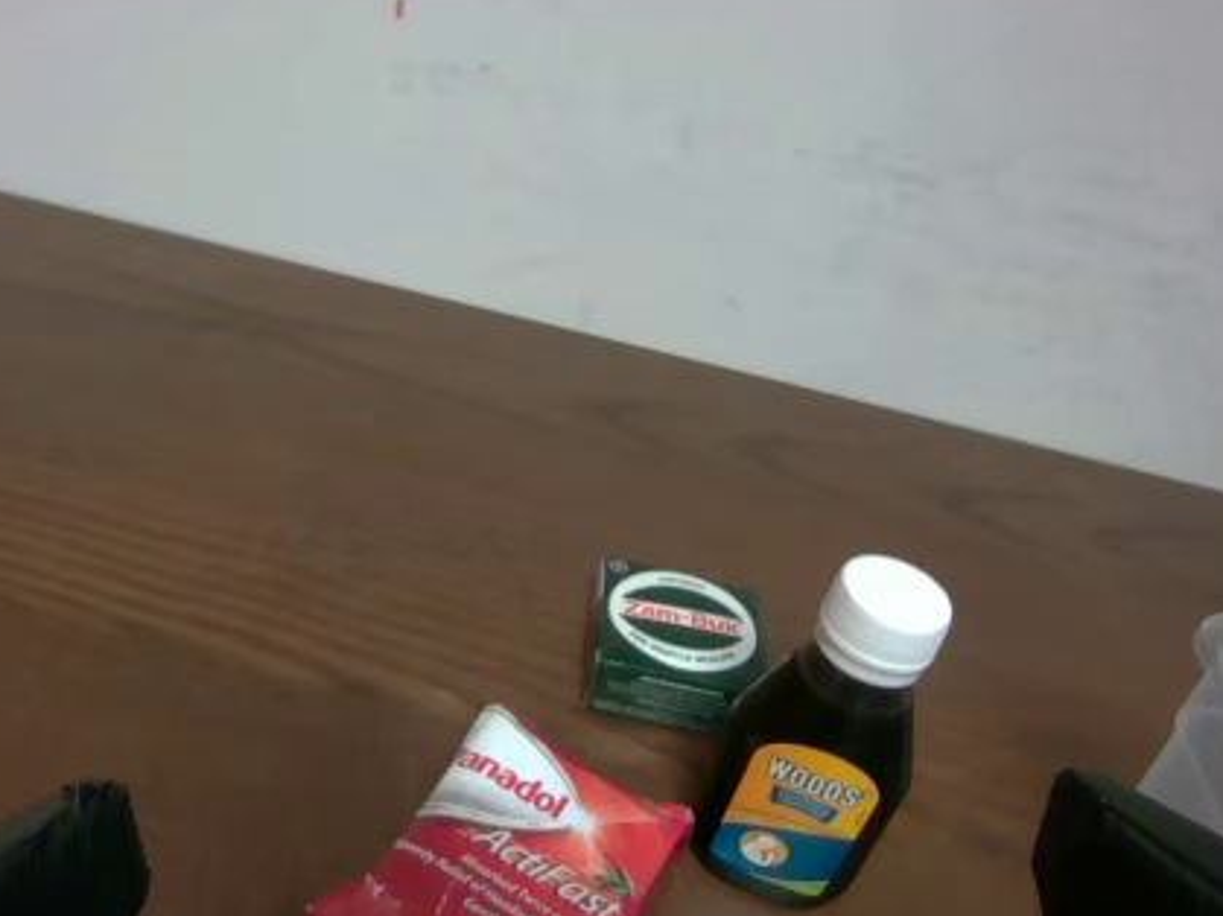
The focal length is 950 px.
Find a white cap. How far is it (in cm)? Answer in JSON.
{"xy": [882, 631], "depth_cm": 23.0}
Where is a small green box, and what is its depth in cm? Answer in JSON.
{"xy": [672, 651], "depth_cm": 33.5}
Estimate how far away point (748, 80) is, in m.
0.53
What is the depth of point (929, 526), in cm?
49.8
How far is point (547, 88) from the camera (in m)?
0.55
